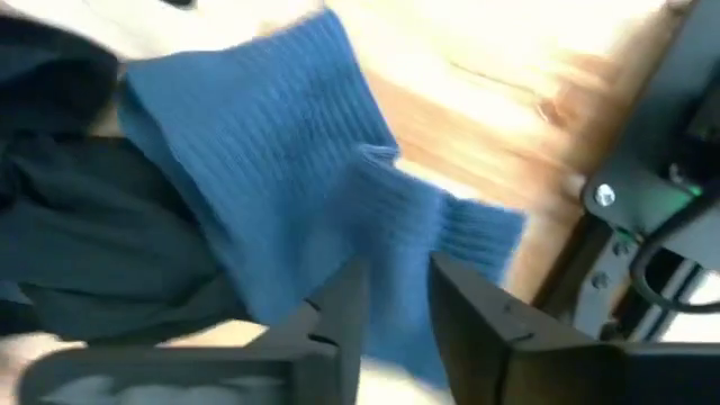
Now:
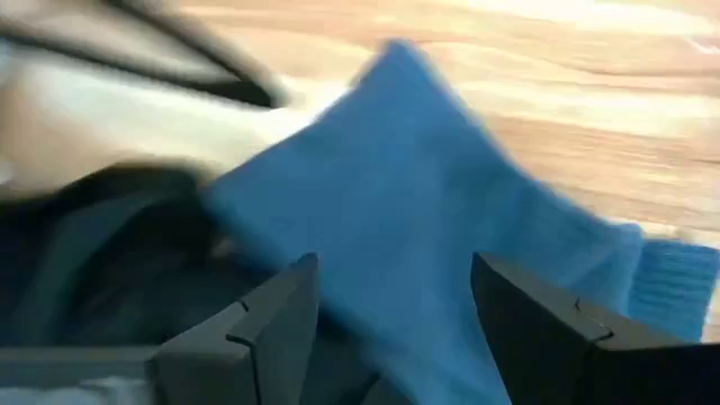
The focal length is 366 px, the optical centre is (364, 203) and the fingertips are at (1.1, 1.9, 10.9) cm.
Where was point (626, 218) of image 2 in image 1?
[443, 175]
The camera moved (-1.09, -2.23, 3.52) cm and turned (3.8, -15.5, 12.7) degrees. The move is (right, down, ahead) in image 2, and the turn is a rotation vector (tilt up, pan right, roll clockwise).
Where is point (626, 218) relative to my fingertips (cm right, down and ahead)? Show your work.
Same point in image 1: (443, 175)
Lens distortion: small
With the camera's turn undone = (443, 175) rotated by (-3.8, 15.5, -12.7) degrees = (548, 168)
Shift in x = 548 − 626 = -78 px
Pixels from centre = 548 − 364 = 184 px
Depth = (focal length × move right − pixels from centre × move ahead) ÷ shift = (366 × (-1.09) − 184 × 3.52) ÷ (-78) = (-398.94 − 647.68) ÷ (-78) = -1046.62 ÷ (-78) = 13.4 cm
Right of the camera = (x − centre x) × depth ÷ focal length = (626 − 364) × 13.4 ÷ 366 = 9.6 cm
Down from the camera = (y − centre y) × depth ÷ focal length = (218 − 203) × 13.4 ÷ 366 = 0.5 cm
From the fingertips = (right, down, depth) − fingertips = (9.6, 0.5, 13.4) − (1.1, 1.9, 10.9) = (8.5, -1.4, 2.5) cm
Between the fingers? no
